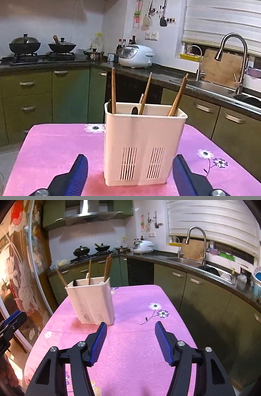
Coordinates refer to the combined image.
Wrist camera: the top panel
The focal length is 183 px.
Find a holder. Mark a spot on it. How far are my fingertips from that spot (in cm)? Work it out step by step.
Where the fingertips would meet: pixel (129, 161), depth ≈ 13.1 cm
Holder: pixel (143, 144), depth ≈ 31.4 cm
Forward = object depth − fingertip depth = 31.4 − 13.1 = 18.3 cm
Right of the fingertips ≈ 2.3 cm
Down from the fingertips ≈ 1.9 cm
Straight-line distance = √(forward² + right² + down²) = √(18.3² + 2.3² + 1.9²) = 18.5 cm
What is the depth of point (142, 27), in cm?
188.6
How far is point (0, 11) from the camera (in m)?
1.323
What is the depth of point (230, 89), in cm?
124.6
